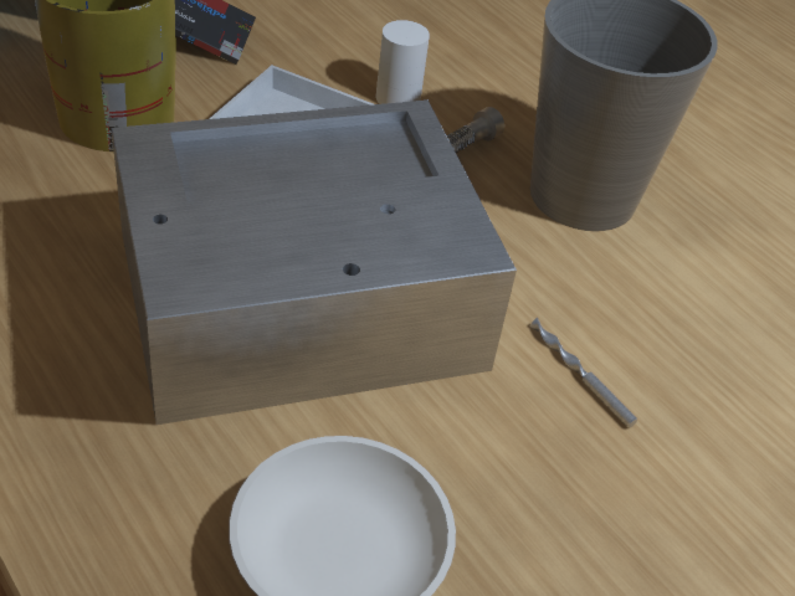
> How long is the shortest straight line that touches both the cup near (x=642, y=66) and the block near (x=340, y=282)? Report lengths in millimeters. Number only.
60
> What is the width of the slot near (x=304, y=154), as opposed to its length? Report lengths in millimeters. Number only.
53
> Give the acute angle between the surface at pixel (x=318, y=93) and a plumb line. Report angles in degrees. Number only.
1
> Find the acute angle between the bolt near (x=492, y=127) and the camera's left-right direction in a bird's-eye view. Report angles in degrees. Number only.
45
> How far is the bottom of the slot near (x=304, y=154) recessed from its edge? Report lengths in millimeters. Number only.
6
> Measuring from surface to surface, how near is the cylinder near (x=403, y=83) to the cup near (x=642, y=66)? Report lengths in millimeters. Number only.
84
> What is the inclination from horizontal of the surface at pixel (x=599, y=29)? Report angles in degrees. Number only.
83
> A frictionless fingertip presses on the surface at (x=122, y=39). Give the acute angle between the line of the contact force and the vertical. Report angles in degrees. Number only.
89
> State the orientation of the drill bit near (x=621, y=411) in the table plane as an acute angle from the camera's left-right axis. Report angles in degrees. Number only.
56
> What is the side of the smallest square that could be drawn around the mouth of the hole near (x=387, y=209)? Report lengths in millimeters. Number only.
7
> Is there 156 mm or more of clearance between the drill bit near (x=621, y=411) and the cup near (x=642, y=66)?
No.
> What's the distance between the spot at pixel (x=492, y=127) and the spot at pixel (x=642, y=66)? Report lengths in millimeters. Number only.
95
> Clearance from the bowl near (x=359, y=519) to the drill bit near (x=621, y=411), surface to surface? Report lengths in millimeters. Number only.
107
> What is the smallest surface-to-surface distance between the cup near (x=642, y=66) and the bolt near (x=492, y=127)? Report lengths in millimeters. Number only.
32
